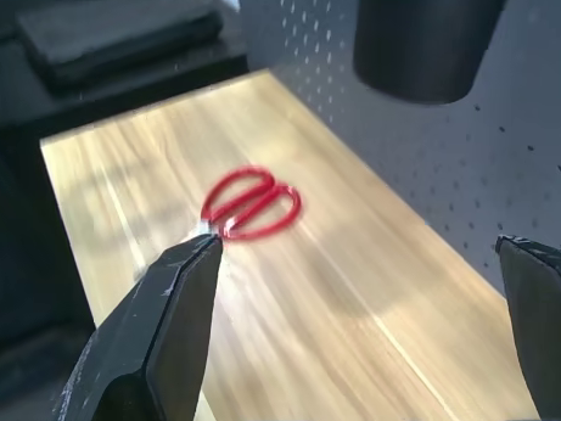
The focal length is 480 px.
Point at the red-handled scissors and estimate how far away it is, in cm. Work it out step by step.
Location: (225, 219)
Edge pixels: (203, 203), (301, 203)
Apparent size = 301 - 203 = 98 px
Real size ≈ 9.4 cm
Distance = focal length * real size / apparent size = 480 * 9.4 / 98 = 46.0 cm
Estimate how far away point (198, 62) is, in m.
0.883
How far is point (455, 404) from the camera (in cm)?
32.6
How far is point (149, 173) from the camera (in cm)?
49.7
